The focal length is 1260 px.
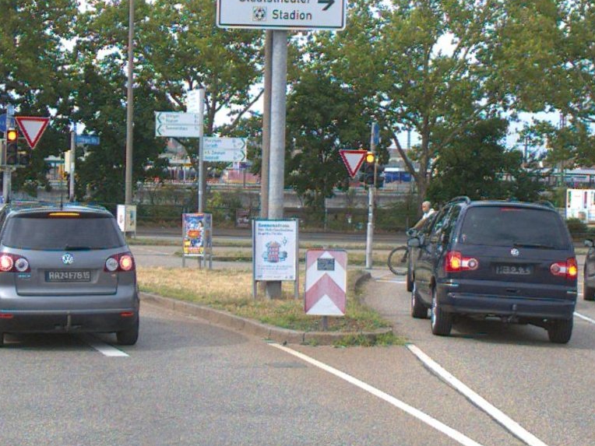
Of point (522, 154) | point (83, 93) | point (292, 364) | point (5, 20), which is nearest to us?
point (292, 364)

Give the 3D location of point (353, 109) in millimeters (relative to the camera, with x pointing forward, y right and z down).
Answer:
(58640, 2575, -5040)

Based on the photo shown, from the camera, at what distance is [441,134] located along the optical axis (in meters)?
62.9

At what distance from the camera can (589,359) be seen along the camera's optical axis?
47.8 ft

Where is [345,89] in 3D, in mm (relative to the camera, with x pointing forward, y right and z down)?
(59400, 2211, -6008)

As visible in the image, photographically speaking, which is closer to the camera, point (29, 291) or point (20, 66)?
point (29, 291)

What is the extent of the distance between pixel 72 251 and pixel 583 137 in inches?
2357

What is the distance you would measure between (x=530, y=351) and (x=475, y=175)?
166ft

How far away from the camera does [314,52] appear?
5944cm

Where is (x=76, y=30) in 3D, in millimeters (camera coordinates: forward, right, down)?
(51958, -9194, -7654)

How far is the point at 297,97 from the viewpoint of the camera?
59.1m

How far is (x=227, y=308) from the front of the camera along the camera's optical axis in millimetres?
17627

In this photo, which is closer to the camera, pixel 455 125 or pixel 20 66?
pixel 20 66

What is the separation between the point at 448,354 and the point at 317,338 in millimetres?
1580

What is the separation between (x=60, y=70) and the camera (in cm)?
5387

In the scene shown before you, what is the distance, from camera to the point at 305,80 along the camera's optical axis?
6058 cm

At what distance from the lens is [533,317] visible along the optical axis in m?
16.6

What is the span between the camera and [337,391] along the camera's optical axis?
11198 mm

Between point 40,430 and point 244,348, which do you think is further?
point 244,348

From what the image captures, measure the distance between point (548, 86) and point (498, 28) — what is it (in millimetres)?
3639

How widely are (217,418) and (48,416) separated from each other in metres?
1.30

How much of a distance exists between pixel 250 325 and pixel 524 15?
4544cm

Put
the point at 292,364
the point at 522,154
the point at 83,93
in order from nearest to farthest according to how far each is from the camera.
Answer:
the point at 292,364 → the point at 83,93 → the point at 522,154
